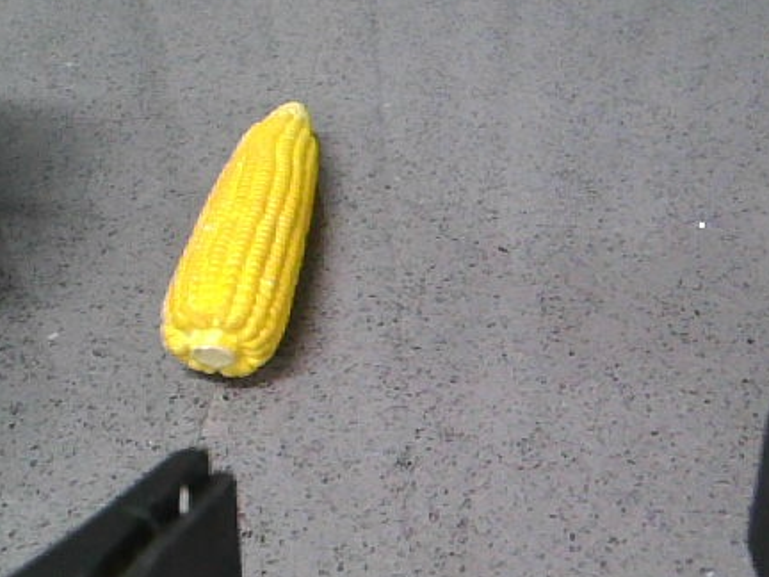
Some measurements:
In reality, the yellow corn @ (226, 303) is 5 cm wide.
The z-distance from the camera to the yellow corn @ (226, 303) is 36 cm.
